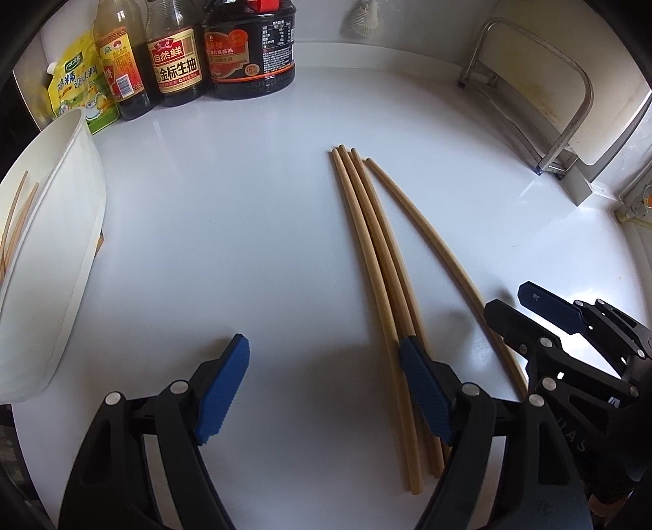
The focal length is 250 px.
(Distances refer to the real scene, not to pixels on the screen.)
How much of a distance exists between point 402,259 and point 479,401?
98 millimetres

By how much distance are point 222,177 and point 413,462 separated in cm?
22.2

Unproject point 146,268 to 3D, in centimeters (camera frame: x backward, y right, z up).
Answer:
(-13.2, -11.7, 0.3)

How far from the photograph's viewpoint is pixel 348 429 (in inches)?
4.24

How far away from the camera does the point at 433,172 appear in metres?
0.185

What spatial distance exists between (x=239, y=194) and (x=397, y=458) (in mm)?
190

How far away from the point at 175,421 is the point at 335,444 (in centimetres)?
8.2

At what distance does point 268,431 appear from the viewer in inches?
4.11

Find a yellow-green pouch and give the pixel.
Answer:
[78, 94]

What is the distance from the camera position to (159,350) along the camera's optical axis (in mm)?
114

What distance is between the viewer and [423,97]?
0.817ft

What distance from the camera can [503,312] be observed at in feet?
0.373

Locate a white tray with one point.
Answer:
(53, 253)

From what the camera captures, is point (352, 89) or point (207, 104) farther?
point (352, 89)

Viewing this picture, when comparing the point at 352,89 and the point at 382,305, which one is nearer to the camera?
the point at 382,305

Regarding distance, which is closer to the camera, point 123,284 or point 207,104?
point 123,284

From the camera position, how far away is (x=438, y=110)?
23.9 cm

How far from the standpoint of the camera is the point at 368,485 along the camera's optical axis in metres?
0.095

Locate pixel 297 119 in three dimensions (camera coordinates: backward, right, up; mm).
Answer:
(-200, -26, 142)
